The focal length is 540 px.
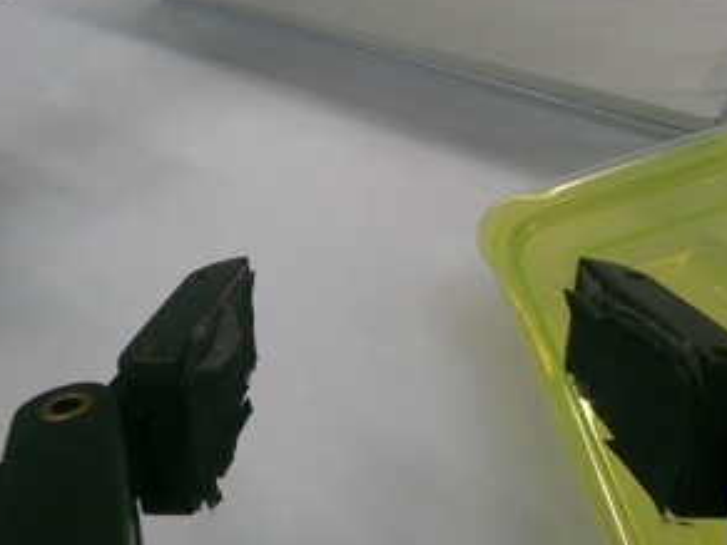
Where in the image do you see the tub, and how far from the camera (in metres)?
[708, 202], 0.169 metres

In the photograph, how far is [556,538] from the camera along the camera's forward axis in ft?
0.582

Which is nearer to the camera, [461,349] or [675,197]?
[675,197]

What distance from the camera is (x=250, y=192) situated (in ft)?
0.948

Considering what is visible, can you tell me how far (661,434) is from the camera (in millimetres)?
73

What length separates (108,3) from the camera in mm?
428

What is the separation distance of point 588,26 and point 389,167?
4.70 inches

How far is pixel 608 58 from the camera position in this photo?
0.249 metres

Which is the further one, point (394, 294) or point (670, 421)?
point (394, 294)

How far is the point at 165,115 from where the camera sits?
1.116 ft

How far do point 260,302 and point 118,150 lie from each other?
161 mm

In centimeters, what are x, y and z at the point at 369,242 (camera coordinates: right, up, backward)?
(0.3, 1.4, -25.3)

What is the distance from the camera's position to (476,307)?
224 mm

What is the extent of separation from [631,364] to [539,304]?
0.287 feet

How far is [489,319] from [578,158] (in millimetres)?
89

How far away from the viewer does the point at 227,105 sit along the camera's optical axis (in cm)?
32.9

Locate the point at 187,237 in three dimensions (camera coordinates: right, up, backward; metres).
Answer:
(-0.092, 0.018, -0.284)

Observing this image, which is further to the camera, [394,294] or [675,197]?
[394,294]
